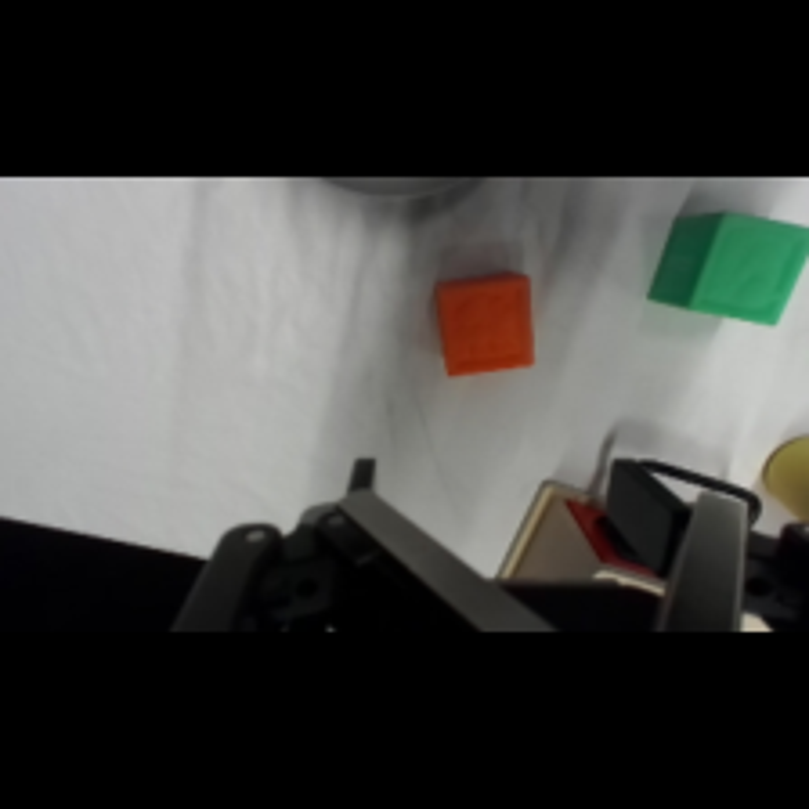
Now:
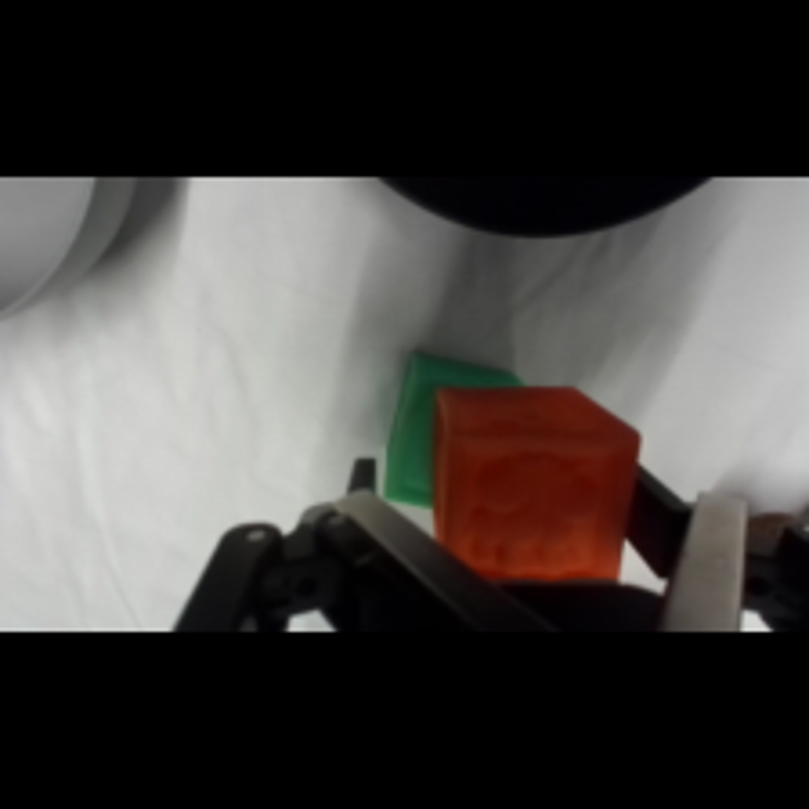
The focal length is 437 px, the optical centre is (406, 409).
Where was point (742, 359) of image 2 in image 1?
out of view
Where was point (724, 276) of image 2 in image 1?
out of view
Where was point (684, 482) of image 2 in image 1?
out of view
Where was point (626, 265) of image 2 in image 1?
out of view
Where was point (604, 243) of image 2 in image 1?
out of view
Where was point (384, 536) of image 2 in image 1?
on the gripper
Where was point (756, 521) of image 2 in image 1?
out of view
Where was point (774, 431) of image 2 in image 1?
out of view
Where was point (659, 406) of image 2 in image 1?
out of view
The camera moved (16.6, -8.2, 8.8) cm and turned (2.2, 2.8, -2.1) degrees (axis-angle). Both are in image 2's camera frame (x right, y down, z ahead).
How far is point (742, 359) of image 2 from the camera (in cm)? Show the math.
Same point in image 1: out of view, so can't triangulate
Depth ≈ 21.9 cm
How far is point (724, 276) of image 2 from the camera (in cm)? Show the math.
Same point in image 1: out of view, so can't triangulate
Depth ≈ 20.7 cm
